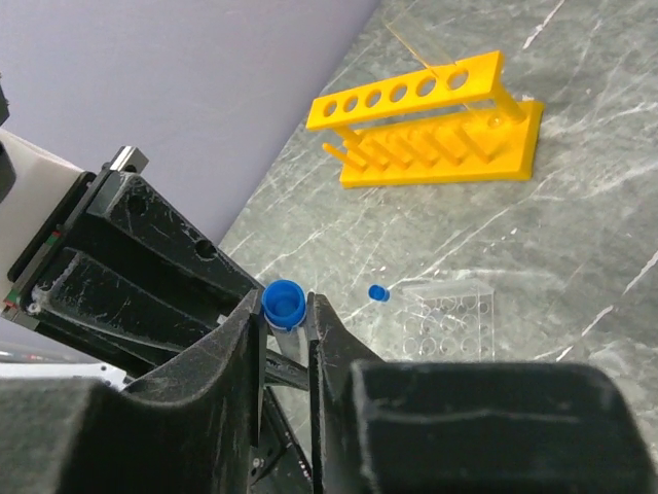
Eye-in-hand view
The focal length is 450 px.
the point at (240, 251) distance from the point at (452, 84) (metres):
0.423
camera range to the point at (406, 425) (metres):
0.032
which farther the point at (228, 146) or the point at (322, 104):
point at (228, 146)
estimated depth of the point at (452, 84) (metres):
0.403
the point at (272, 167) range from camera (metres):
0.719
depth reading for the point at (308, 37) (metres):
0.664
